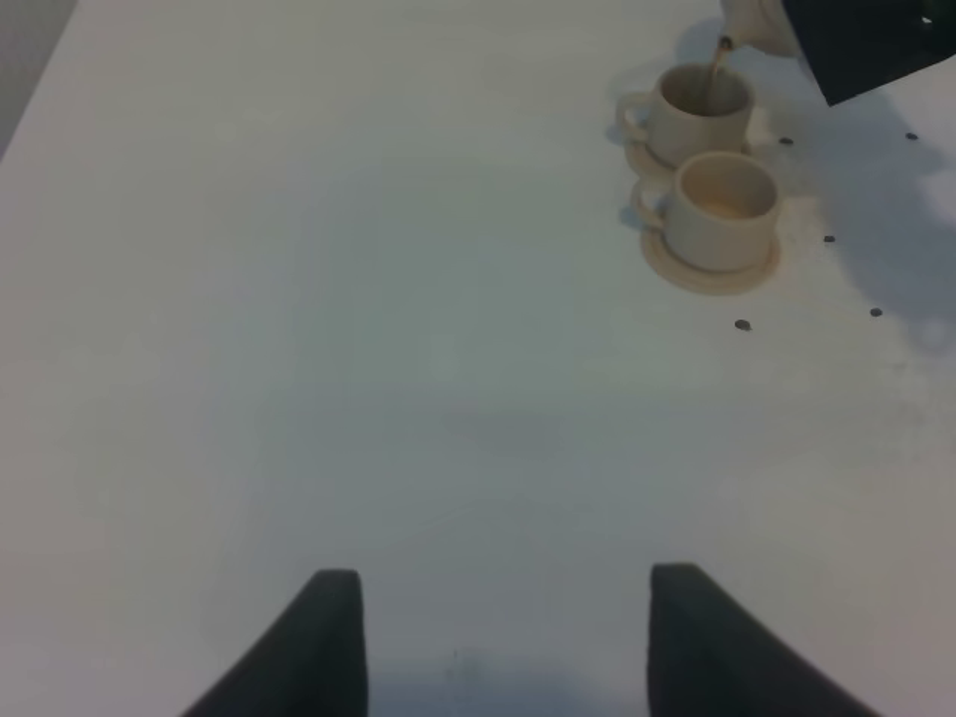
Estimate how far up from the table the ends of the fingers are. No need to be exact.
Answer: 7 in.
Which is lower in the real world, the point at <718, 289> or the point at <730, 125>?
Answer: The point at <718, 289>.
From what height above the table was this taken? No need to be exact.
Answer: 12 in.
